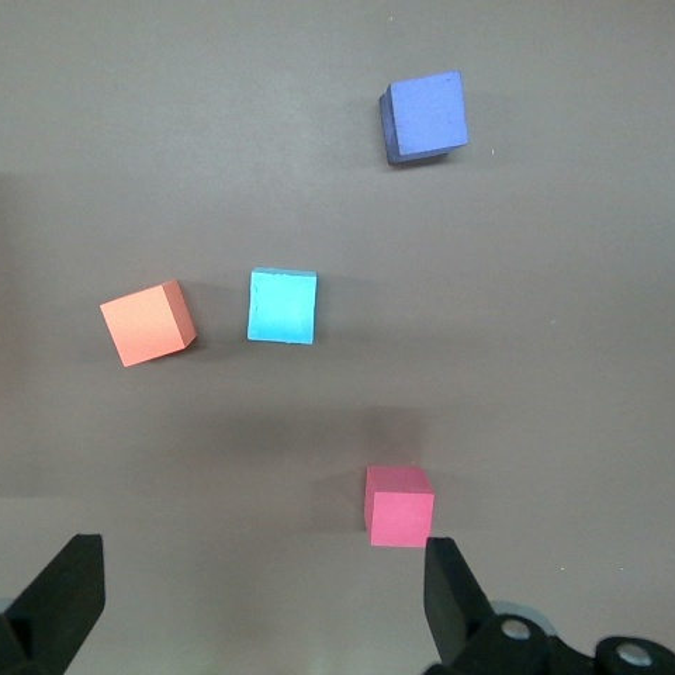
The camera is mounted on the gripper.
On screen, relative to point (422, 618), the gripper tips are higher.
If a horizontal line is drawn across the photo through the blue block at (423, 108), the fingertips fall below it.
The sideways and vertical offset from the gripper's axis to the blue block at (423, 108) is 0.111m right and 0.231m up.
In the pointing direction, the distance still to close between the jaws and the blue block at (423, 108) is 0.307m.
